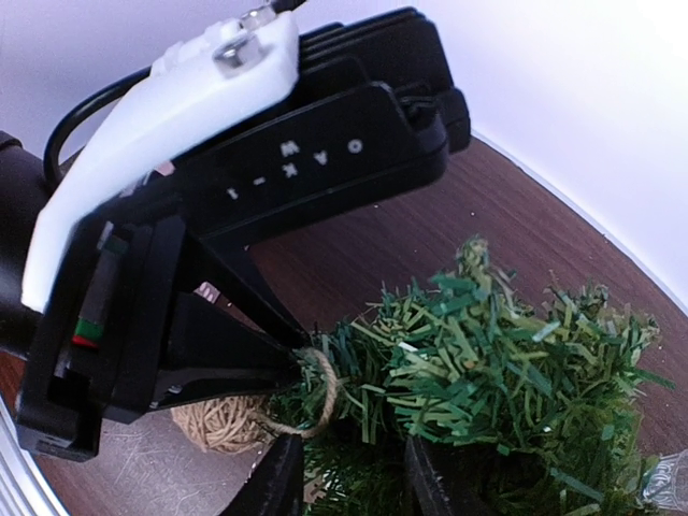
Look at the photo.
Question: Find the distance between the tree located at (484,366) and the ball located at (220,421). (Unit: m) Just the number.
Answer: 0.112

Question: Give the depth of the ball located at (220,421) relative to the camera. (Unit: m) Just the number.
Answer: 0.133

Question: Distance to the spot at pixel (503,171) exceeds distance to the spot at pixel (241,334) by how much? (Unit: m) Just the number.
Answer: 0.381

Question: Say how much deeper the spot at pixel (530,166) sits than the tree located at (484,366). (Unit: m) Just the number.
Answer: 0.434

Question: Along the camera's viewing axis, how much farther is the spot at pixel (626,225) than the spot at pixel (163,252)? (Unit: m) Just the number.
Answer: 0.358

